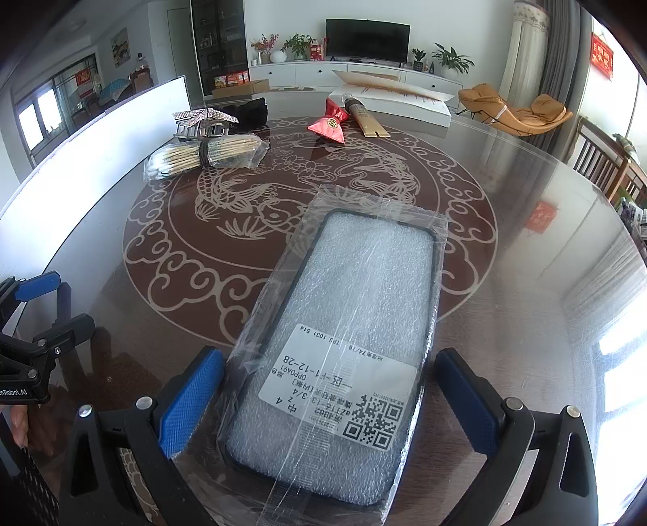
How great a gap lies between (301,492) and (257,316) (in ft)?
0.295

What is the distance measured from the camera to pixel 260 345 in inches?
4.44

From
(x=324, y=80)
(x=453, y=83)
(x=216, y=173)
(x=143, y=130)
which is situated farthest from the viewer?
(x=324, y=80)

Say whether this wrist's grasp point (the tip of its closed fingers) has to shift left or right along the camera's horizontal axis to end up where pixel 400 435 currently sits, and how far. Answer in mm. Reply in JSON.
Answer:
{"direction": "right", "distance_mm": 29}

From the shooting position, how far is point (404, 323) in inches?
4.59

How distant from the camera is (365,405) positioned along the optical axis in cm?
9.4

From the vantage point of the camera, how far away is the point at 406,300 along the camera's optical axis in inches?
4.88

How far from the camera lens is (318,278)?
0.433 feet

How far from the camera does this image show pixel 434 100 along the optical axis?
0.358 meters

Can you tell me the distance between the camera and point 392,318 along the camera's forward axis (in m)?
0.118

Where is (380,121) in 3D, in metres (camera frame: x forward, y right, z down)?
(0.312, 0.079, -0.234)

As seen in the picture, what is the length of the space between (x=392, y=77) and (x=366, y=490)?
2768mm

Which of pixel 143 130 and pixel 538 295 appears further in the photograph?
pixel 143 130

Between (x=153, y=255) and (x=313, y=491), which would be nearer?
(x=313, y=491)

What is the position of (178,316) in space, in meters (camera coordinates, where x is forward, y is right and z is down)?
(0.129, -0.089, 0.023)

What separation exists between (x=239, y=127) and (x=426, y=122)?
0.293 meters

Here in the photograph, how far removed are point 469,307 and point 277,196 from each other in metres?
0.164

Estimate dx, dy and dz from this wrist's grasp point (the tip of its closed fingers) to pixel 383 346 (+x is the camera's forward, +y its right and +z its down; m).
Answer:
(-0.020, 0.024, -0.005)

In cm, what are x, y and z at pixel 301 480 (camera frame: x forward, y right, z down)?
(7.5, -1.1, 8.1)

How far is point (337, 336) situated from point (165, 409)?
0.261 ft

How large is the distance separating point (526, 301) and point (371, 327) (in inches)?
4.77

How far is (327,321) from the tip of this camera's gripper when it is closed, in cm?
2.0

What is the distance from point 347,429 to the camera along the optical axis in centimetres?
8.8

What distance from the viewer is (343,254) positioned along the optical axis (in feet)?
0.465

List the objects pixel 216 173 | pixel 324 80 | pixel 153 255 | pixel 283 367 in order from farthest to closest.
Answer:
pixel 324 80 → pixel 216 173 → pixel 153 255 → pixel 283 367

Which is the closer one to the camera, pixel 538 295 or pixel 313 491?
pixel 313 491

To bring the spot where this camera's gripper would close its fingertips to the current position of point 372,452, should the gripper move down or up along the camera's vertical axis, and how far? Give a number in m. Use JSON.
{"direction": "down", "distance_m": 0.034}
